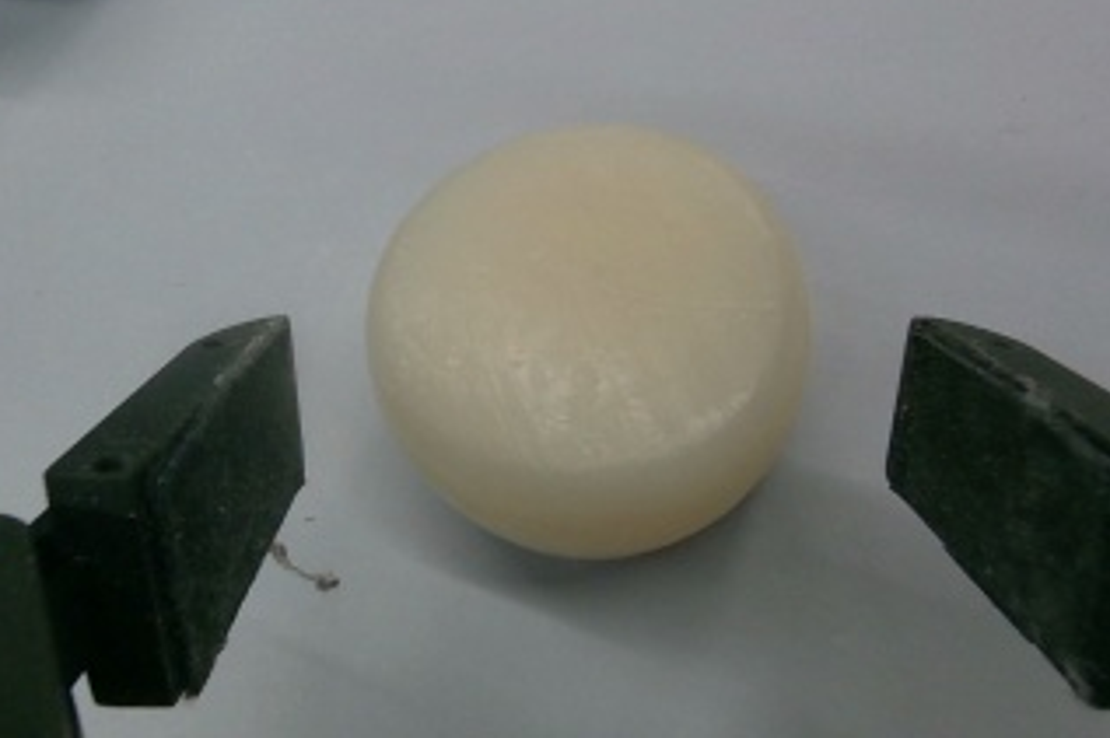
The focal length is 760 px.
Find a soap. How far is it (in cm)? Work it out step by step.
Location: (590, 309)
Edges: (369, 342), (807, 342)
Apparent size = 807 − 369 = 438 px
True size ≈ 6.0 cm
Depth = focal length × true size / apparent size = 760 × 6.0 / 438 = 10.4 cm
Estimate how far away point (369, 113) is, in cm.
17.6
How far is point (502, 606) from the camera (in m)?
0.12
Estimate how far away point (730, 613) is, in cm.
11.4
